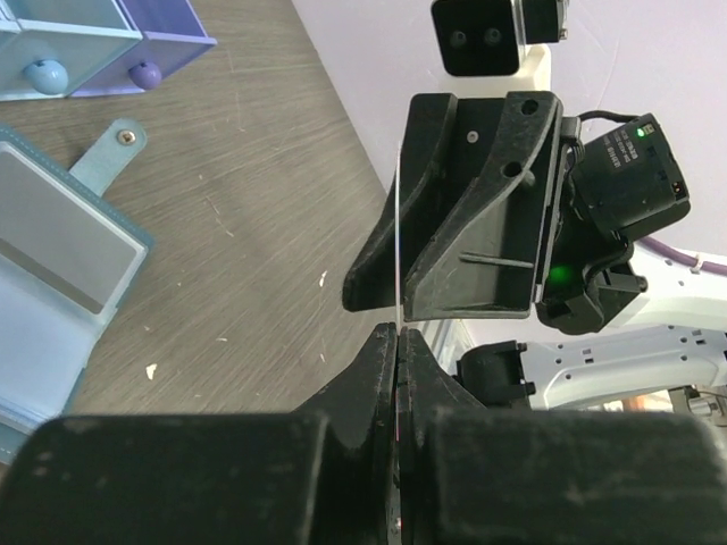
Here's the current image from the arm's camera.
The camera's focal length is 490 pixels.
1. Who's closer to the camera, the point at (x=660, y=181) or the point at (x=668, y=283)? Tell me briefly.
The point at (x=660, y=181), by the look of it.
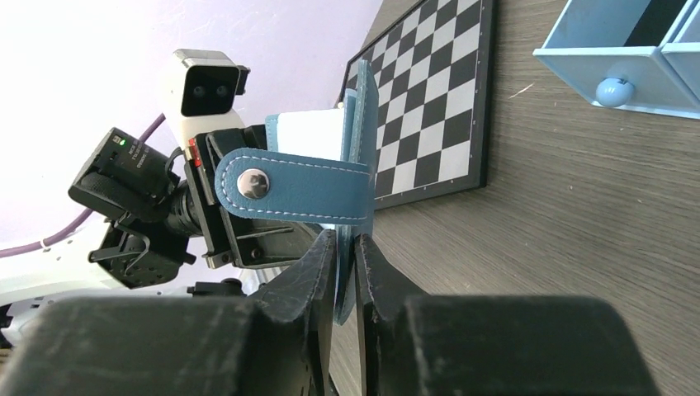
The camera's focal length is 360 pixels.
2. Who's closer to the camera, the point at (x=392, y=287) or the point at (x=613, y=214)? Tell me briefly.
The point at (x=392, y=287), by the look of it.
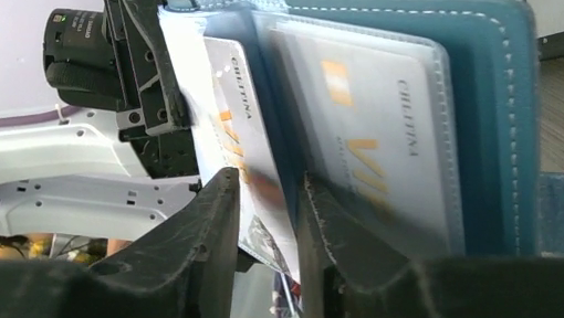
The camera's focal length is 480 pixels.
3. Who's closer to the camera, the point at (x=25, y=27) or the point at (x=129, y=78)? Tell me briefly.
The point at (x=129, y=78), by the look of it.
